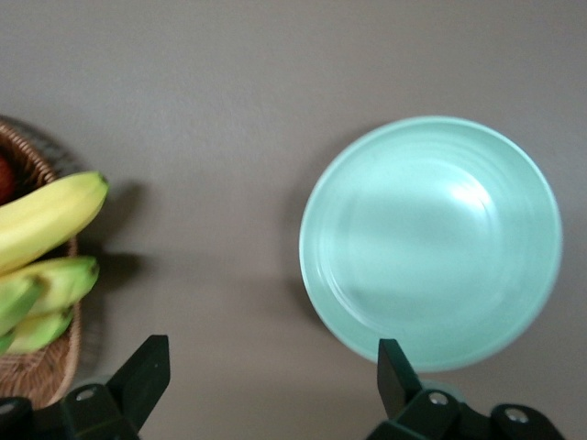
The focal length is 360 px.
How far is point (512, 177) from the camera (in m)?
0.276
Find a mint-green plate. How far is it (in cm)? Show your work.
Pixel: (431, 234)
Opposite edges: (300, 243), (561, 243)
Size in pixels = 561 − 300 = 261 px
True size ≈ 19.9 cm
Depth = focal length × true size ÷ size in pixels = 360 × 19.9 ÷ 261 = 27.4 cm
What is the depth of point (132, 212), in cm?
30.4
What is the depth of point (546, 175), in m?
0.289
